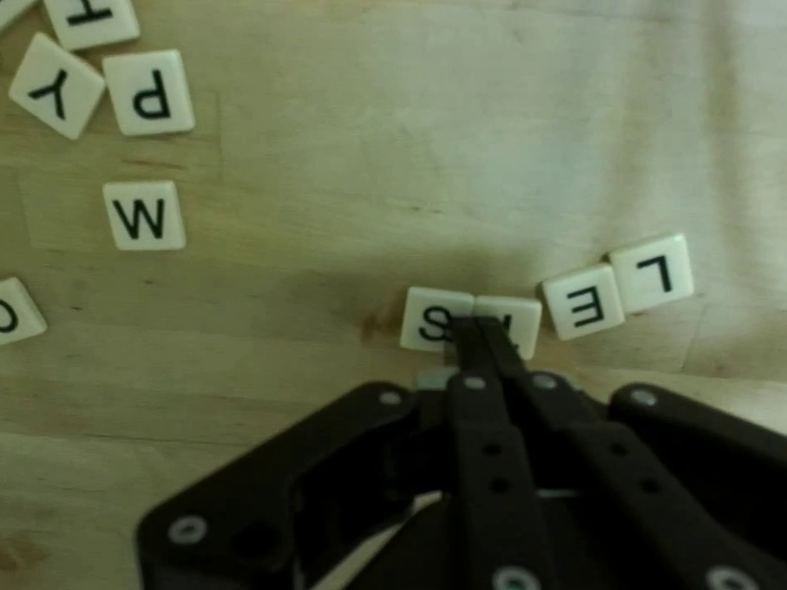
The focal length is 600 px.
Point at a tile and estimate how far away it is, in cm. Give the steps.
Location: (144, 74)
Edges: (112, 101), (187, 86)
Apparent size = sqrt((187 - 112)**2 + (101 - 86)**2) = 76 px
Physical size ~ 1.9 cm
Distance = focal length * physical size / apparent size = 600 * 1.9 / 76 = 15.0 cm
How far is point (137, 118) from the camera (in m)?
0.149
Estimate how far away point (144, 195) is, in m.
0.158
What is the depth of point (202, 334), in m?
0.181
